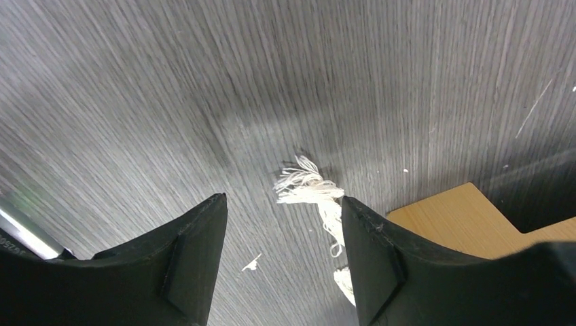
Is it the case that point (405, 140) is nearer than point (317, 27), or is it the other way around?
point (317, 27)

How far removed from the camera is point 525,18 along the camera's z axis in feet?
0.446

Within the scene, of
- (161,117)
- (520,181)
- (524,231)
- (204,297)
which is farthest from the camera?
(524,231)

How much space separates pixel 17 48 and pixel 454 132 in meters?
0.213

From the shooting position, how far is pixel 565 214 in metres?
0.239

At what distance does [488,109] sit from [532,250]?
15.7cm

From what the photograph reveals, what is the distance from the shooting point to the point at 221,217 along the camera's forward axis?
134 millimetres

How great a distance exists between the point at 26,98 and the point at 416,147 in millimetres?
196

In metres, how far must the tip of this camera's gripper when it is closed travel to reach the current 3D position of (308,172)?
0.030

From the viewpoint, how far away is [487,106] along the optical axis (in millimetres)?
163

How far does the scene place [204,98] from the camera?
0.137m

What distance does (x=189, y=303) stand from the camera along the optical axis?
0.093 m

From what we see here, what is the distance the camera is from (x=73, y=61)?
12.0 centimetres

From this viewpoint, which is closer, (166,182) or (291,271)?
(166,182)

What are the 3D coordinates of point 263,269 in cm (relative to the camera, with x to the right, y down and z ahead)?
(-1.8, 7.9, 22.3)

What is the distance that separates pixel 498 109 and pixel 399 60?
7.4 cm

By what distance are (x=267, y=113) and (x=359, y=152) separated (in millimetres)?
59

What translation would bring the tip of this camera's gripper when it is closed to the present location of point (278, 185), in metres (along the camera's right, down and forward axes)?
(-0.003, -0.005, 0.026)

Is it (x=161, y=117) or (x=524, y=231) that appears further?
(x=524, y=231)

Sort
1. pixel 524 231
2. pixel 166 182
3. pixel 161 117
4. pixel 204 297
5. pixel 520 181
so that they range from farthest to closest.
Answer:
1. pixel 524 231
2. pixel 520 181
3. pixel 166 182
4. pixel 161 117
5. pixel 204 297

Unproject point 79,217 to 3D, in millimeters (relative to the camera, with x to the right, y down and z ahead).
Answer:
(-121, 31, 169)

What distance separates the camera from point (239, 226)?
19.2 centimetres

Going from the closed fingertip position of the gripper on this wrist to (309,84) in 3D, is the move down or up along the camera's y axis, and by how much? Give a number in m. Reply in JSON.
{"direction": "up", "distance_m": 0.056}

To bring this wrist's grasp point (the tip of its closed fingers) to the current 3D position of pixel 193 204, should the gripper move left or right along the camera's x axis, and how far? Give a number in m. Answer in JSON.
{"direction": "left", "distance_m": 0.054}

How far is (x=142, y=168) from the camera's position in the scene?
6.11 inches

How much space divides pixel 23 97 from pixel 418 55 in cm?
17.9

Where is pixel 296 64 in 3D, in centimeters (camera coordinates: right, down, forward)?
(0.4, -4.6, 13.4)
